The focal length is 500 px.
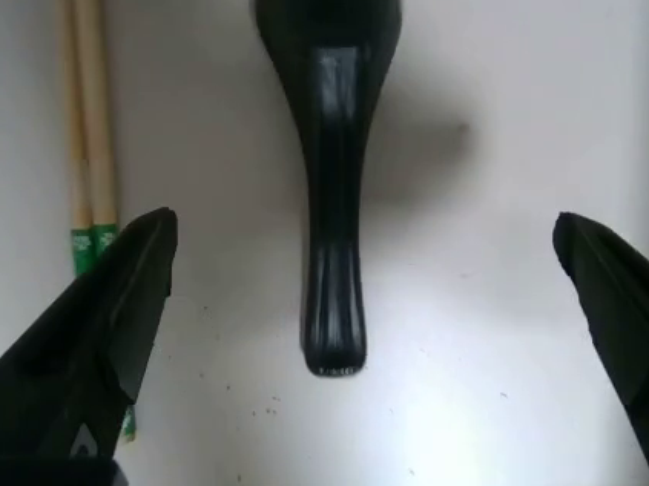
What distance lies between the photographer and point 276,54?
0.526ft

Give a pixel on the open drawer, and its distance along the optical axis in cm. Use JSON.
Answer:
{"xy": [565, 364], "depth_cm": 20.8}

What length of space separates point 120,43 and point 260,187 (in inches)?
2.63

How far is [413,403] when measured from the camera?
0.668ft

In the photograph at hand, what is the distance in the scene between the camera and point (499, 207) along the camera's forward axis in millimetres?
192

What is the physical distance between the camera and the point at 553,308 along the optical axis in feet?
0.66

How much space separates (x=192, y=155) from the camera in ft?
0.58

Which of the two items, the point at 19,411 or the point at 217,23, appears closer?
the point at 19,411

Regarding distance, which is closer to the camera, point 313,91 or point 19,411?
point 19,411

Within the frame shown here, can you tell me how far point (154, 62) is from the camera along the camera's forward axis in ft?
0.56

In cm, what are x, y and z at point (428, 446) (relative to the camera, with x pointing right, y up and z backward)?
(4.3, -8.5, -20.7)

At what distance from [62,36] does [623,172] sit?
20.8cm

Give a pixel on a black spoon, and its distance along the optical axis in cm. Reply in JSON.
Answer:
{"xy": [333, 178], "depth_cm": 16.6}

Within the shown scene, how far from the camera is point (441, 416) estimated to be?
0.674ft

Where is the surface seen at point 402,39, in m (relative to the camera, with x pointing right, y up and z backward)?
(0.027, 0.070, -0.169)

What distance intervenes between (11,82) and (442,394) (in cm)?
19.6

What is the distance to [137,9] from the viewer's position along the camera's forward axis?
0.17 metres

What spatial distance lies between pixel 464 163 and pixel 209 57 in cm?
9.9
